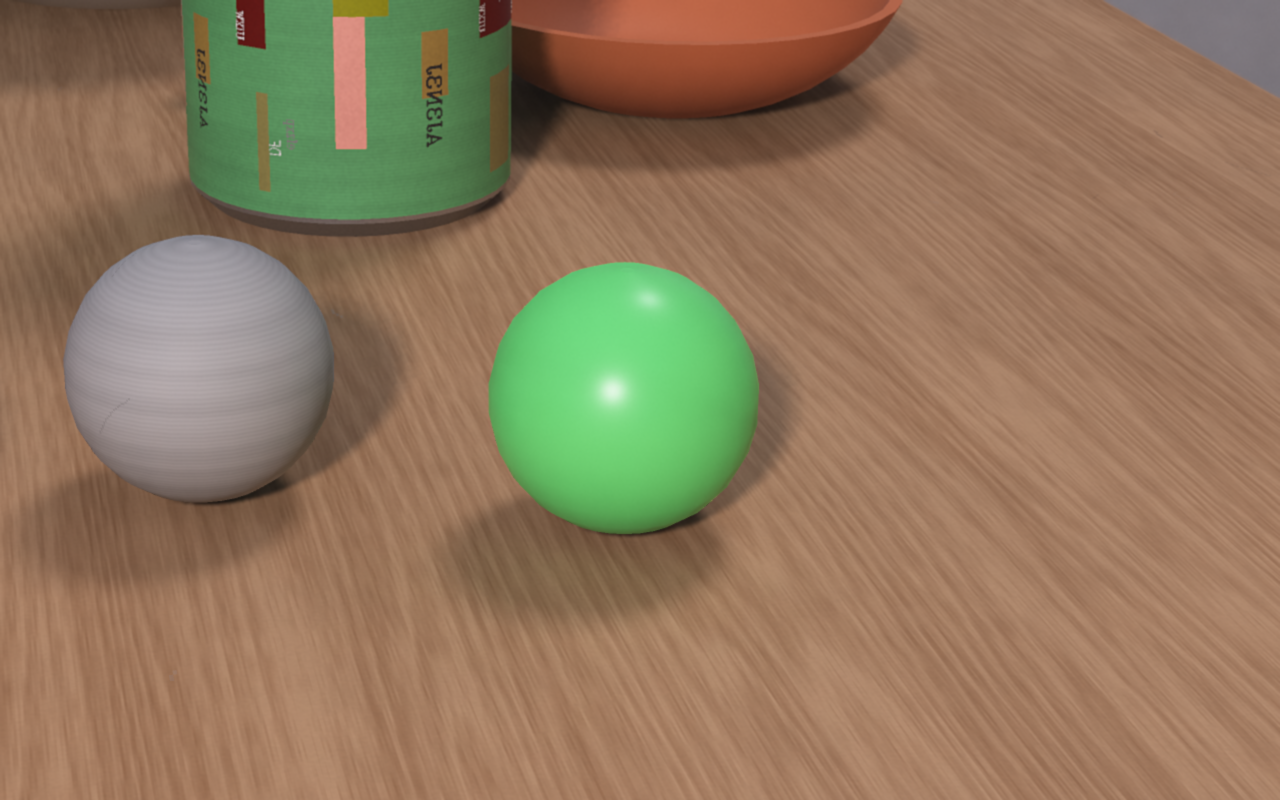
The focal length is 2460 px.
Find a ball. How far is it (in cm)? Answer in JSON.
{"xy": [623, 398], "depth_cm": 34.2}
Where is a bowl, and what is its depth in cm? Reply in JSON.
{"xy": [689, 65], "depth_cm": 53.5}
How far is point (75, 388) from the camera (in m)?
0.36
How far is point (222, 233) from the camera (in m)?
0.48
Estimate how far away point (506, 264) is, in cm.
47.3
